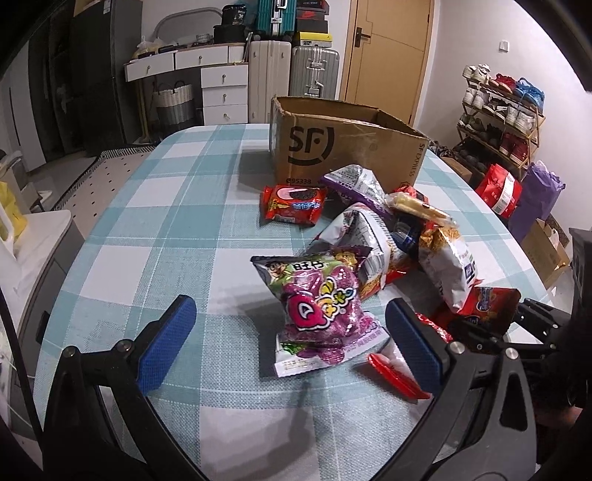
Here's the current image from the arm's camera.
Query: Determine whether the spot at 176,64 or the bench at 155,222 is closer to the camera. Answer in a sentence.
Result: The bench at 155,222 is closer to the camera.
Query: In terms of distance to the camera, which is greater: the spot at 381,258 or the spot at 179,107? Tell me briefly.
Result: The spot at 179,107.
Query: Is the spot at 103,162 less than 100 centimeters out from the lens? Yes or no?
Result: no
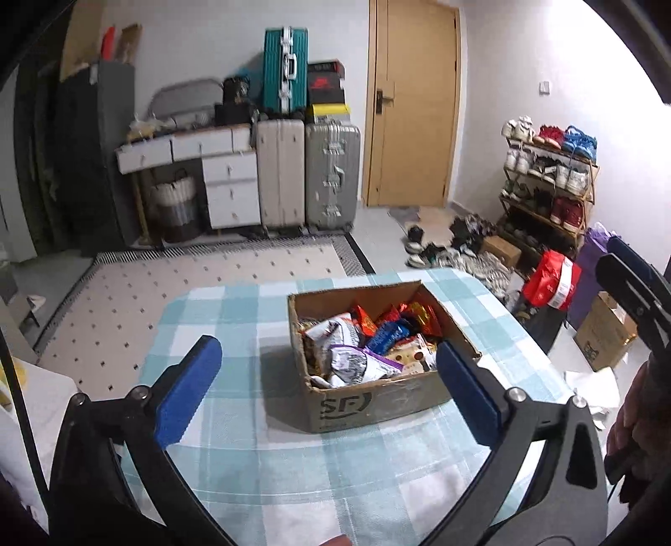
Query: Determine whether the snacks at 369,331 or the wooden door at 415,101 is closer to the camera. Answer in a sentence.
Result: The snacks are closer to the camera.
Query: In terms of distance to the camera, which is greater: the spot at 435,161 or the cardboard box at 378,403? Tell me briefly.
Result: The spot at 435,161.
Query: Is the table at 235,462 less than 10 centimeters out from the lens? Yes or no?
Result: no
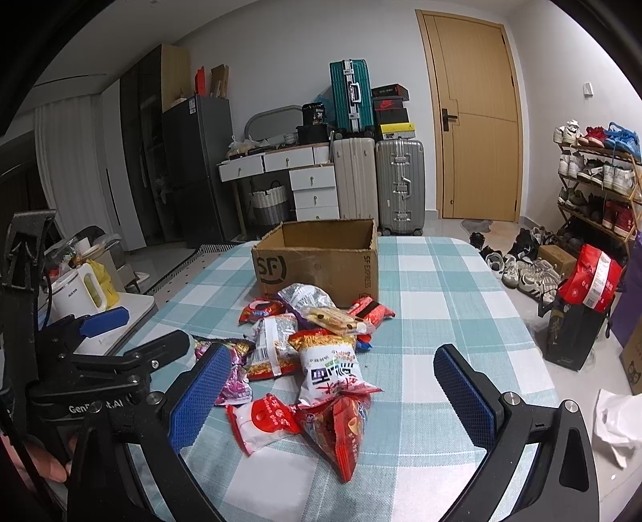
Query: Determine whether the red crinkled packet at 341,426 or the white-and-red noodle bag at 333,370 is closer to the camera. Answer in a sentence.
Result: The red crinkled packet is closer to the camera.
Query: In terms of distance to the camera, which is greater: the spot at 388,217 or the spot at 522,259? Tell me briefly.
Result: The spot at 388,217.
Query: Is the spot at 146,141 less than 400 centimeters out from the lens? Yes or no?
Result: yes
